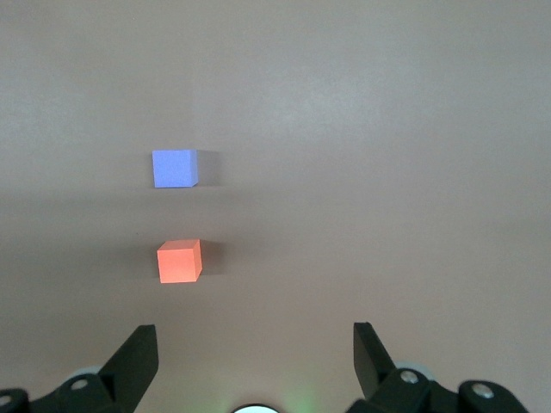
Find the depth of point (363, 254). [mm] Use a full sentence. Point (363, 254) has a depth from the camera of 642 mm.
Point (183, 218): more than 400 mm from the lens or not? Yes
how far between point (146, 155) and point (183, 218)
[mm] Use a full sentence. The distance of point (146, 155) from point (183, 218) is about 130 mm.
